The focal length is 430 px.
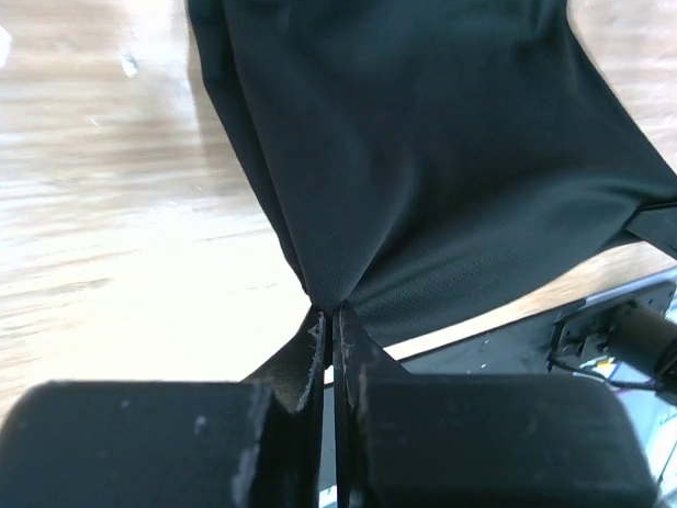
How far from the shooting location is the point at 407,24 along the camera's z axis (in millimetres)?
236

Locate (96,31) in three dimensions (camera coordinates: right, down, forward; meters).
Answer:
(-0.100, -0.092, 0.178)

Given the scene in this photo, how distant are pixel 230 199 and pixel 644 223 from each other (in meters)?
0.22

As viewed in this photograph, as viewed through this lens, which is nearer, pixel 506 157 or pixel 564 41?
pixel 506 157

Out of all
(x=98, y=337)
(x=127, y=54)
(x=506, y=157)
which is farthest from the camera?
(x=506, y=157)

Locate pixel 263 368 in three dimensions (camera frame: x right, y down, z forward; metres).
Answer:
(-0.016, 0.024, 0.091)

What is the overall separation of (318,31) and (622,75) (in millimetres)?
263

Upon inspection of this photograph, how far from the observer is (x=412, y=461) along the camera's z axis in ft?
0.10

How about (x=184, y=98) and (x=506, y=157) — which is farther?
(x=506, y=157)

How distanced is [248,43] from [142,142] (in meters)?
0.07

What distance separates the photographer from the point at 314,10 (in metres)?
0.21

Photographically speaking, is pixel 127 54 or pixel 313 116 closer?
pixel 127 54

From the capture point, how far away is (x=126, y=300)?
226 mm

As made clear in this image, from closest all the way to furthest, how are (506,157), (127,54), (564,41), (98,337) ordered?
(127,54), (98,337), (506,157), (564,41)

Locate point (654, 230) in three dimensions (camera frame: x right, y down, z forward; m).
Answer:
(0.166, -0.012, 0.222)

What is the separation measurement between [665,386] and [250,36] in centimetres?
45.8

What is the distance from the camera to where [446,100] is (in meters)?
0.26

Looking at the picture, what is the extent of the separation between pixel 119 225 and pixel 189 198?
0.117ft

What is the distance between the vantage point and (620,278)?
0.45 m

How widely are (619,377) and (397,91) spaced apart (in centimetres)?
46.5

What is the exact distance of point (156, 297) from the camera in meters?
0.23

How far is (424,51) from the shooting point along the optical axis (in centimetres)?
24.7

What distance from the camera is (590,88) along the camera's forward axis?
0.28 meters
